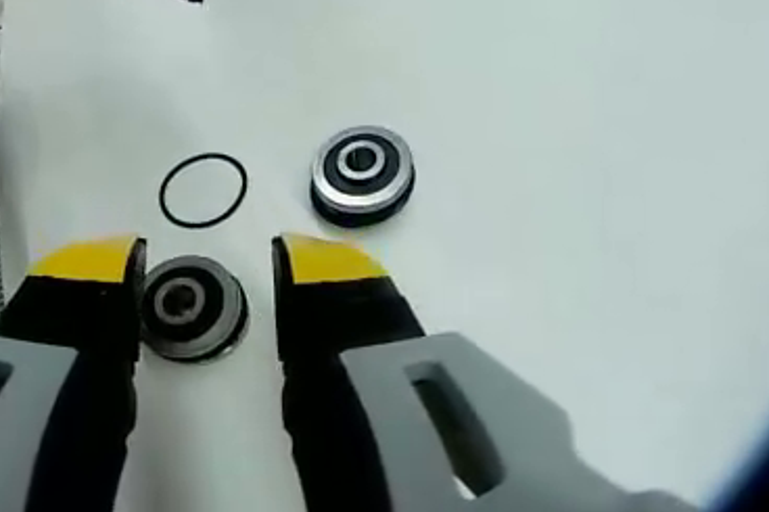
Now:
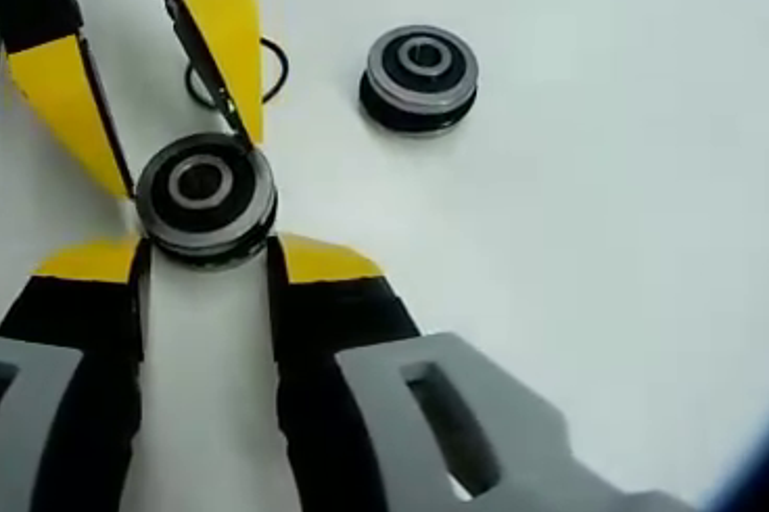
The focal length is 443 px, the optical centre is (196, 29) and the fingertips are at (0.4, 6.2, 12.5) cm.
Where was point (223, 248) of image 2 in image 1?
[202, 351]
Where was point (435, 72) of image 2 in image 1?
[372, 173]
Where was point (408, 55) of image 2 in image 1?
[346, 162]
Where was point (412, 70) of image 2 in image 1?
[351, 176]
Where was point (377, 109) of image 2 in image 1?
[326, 212]
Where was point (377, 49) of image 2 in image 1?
[319, 158]
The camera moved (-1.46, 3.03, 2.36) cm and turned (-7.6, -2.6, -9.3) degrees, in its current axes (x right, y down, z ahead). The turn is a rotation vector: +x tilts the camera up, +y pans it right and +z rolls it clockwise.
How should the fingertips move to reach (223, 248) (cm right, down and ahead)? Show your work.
Match in image 1: (202, 351)
Lens distortion: too large to triangulate
Depth by eye ~ 10.9 cm
Right of the camera ~ 0.8 cm
Down from the camera ~ 5.9 cm
Offset = (right, down, depth) - fingertips = (0.8, 5.9, 10.9) - (0.4, 6.2, 12.5) = (0.4, -0.3, -1.6) cm
Would the fingertips close on that exact spot? yes
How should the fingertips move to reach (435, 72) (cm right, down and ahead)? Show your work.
Match in image 1: (372, 173)
Lens distortion: too large to triangulate
Depth by eye ~ 13.1 cm
Right of the camera ~ 7.9 cm
Down from the camera ~ 1.4 cm
Offset = (right, down, depth) - fingertips = (7.9, 1.4, 13.1) - (0.4, 6.2, 12.5) = (7.5, -4.8, 0.6) cm
Would the fingertips close on that exact spot? no
